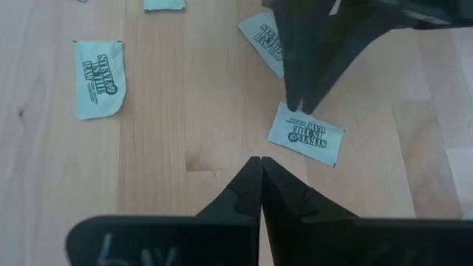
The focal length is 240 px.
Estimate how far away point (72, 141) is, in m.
0.16
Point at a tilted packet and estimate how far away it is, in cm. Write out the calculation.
Position in the image: (306, 133)
Endpoints: (273, 120), (339, 147)
Apparent size = sqrt((339 - 273)^2 + (147 - 120)^2) = 71 px
Physical size ≈ 6.1 cm
Distance = focal length * physical size / apparent size = 240 * 6.1 / 71 = 20.6 cm
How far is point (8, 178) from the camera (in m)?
0.15
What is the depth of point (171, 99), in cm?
18.3
